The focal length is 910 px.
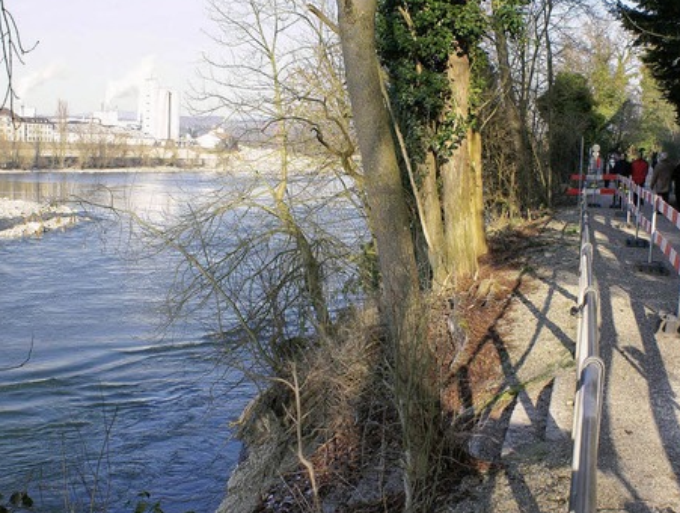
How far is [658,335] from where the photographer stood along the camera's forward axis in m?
9.63

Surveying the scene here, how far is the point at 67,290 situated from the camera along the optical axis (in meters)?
27.6

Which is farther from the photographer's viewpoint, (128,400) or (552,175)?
(552,175)

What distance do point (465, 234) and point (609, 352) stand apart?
615 centimetres

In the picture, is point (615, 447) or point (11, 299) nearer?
point (615, 447)

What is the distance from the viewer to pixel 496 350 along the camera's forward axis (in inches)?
411

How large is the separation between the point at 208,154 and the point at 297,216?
2421mm

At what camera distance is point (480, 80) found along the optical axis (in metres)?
15.7

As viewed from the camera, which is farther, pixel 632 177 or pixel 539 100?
pixel 539 100

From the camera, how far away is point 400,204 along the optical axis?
1040 cm

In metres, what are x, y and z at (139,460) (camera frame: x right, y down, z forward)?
(-2.94, 3.01, 13.46)

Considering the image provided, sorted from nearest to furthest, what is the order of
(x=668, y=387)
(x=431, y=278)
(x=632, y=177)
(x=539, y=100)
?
(x=668, y=387) → (x=431, y=278) → (x=632, y=177) → (x=539, y=100)

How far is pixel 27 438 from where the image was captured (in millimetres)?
14591

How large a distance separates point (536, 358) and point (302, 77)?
801 centimetres

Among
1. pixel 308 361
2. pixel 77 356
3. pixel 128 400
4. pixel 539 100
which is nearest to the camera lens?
pixel 308 361

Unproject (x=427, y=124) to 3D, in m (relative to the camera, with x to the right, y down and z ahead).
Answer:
(1.39, -2.08, 14.40)

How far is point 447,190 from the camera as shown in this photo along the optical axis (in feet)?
48.8

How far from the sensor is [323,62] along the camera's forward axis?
15477mm

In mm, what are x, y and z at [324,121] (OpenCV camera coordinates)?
(-253, -2304, 15653)

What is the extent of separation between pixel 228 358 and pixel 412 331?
7.38 meters

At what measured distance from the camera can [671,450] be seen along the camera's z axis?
6195mm

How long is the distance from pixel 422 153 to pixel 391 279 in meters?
4.94

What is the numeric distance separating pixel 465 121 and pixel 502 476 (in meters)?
9.02
